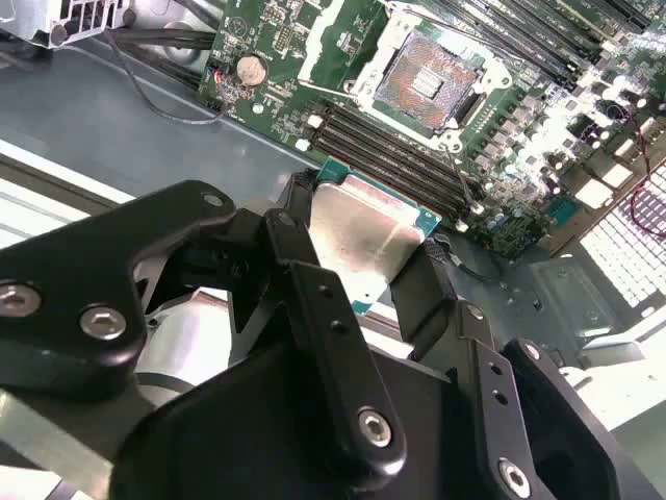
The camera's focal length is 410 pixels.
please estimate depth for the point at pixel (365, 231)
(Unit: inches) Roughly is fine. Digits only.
6

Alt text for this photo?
A black robotic gripper holds a processor near an open socket on a green motherboard.

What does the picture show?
A black gripper grasps a square chip with a metal top, with a green circuit board, an open socket, memory slots and cables beyond it.

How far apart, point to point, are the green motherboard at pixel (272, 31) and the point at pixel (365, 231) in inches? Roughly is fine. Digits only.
8

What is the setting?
The scene is the inside of an open metal computer chassis.

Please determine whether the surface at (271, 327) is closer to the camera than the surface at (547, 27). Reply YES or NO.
YES

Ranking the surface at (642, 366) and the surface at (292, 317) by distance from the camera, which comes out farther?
surface at (642, 366)

